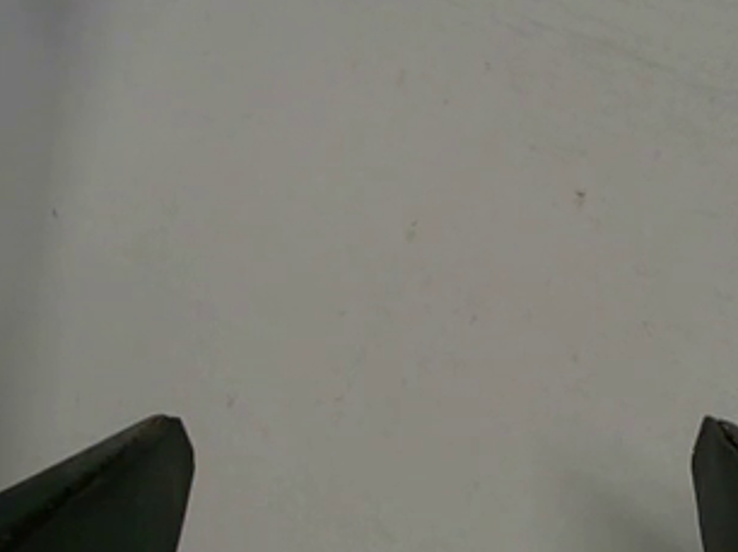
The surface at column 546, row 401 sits 27.0 cm from the camera.
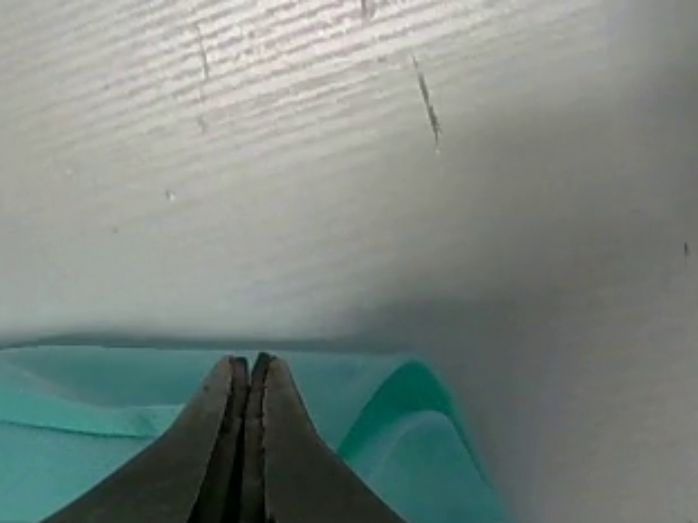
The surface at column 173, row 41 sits 19.8 cm from the camera.
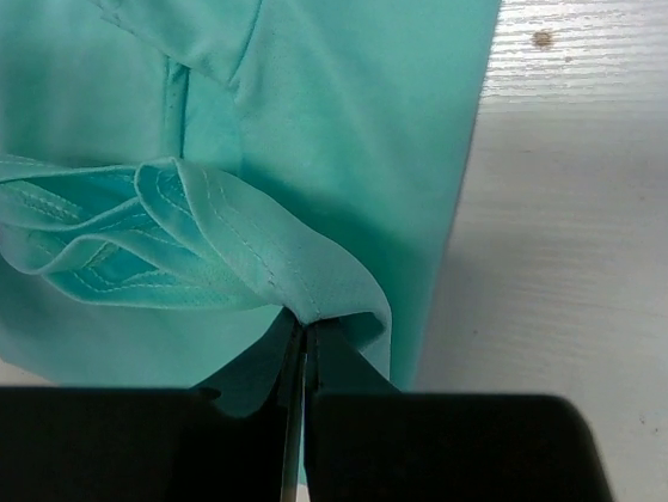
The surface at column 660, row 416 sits 18.3 cm from the camera.
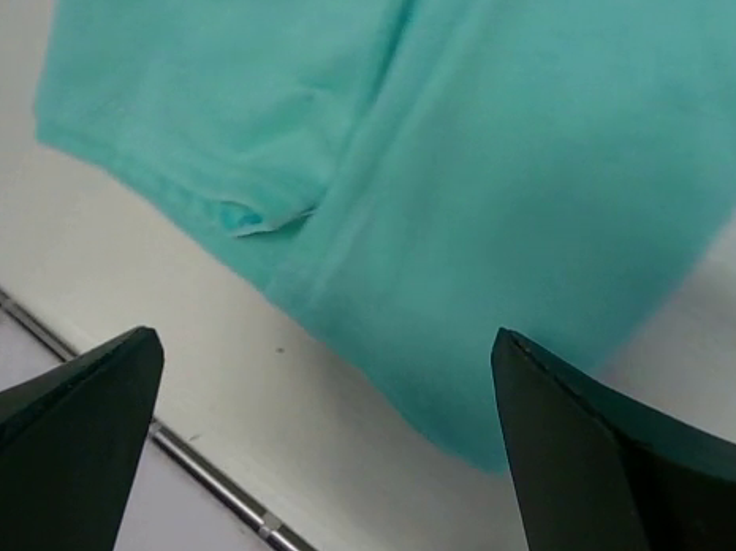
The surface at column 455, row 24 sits 17.5 cm from the camera.
